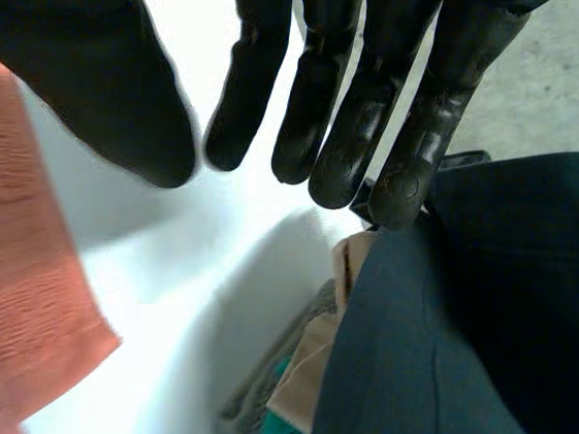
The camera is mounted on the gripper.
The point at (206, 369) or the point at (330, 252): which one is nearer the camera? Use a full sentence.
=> Looking at the point at (206, 369) and the point at (330, 252), what sits nearer the lens is the point at (206, 369).
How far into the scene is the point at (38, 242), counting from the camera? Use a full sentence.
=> The z-distance from the camera to the point at (38, 242) is 0.151 meters.
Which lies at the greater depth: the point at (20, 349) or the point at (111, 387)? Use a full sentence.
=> Seen from the camera, of the point at (20, 349) and the point at (111, 387) the further one is the point at (111, 387).
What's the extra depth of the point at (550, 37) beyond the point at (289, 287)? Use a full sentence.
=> The offset in depth of the point at (550, 37) relative to the point at (289, 287) is 0.147 meters.
